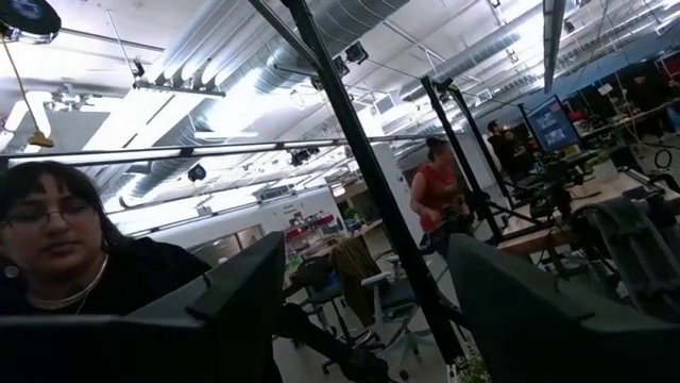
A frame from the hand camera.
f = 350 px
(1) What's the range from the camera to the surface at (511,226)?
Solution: ~7.0 ft
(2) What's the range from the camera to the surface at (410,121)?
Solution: ~18.3 ft
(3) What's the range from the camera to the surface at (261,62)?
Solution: ~9.4 ft
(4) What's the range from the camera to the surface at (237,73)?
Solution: ~9.8 ft
